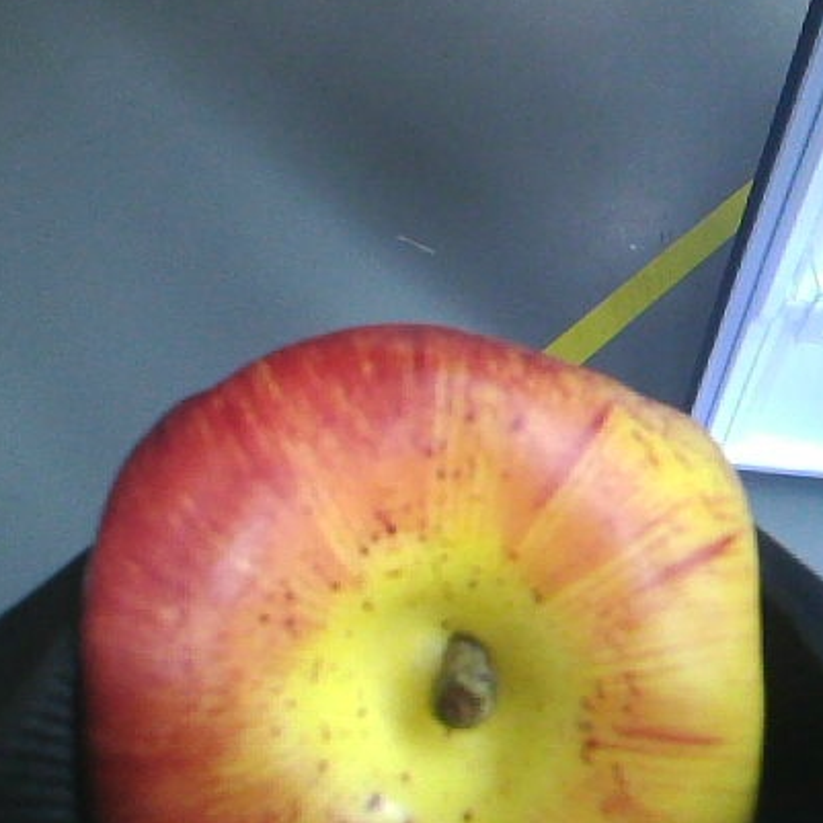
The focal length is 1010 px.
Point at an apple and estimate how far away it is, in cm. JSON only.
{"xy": [421, 594], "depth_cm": 9.4}
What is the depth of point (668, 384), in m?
1.435
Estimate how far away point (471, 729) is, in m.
0.092
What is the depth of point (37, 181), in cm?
171.7
